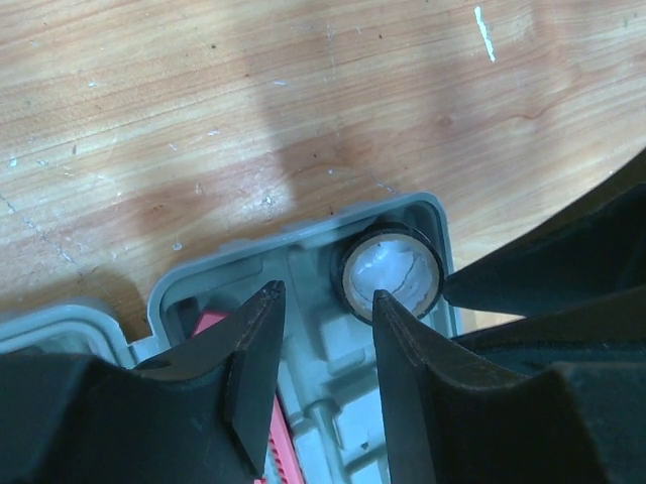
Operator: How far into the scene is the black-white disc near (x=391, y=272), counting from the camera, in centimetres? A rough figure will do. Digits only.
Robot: 17
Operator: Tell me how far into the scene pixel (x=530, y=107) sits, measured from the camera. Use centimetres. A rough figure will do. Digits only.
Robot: 21
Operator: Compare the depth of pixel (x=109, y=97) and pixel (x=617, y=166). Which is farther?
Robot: pixel (x=617, y=166)
